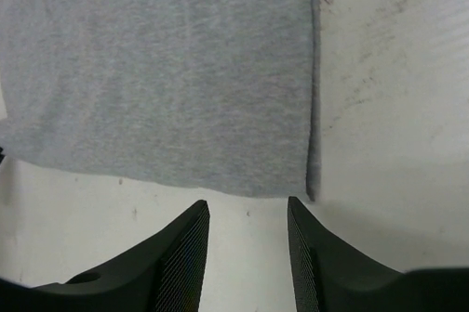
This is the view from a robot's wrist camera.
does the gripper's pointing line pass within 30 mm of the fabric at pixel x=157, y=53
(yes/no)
No.
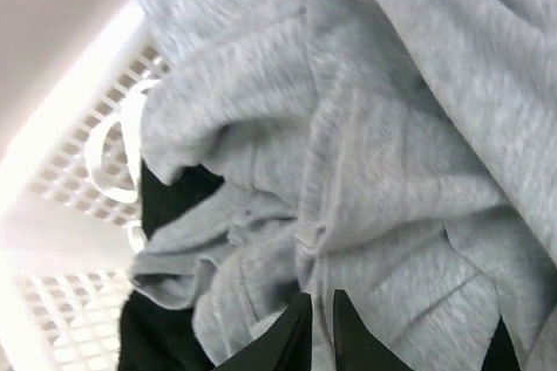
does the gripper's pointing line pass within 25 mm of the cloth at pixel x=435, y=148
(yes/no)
No.
